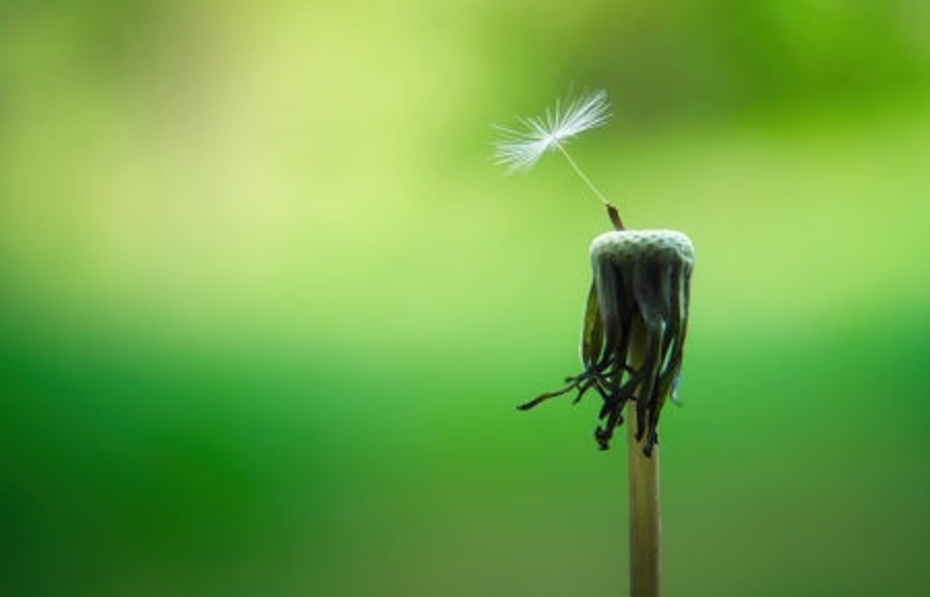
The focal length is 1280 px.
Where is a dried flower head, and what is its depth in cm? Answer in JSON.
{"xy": [633, 327], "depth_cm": 10.2}
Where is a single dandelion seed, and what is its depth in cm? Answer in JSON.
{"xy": [552, 133], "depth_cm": 12.3}
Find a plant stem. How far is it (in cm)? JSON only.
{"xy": [643, 515], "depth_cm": 10.4}
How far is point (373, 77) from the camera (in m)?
0.132
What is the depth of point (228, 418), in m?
0.130
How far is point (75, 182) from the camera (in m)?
0.132
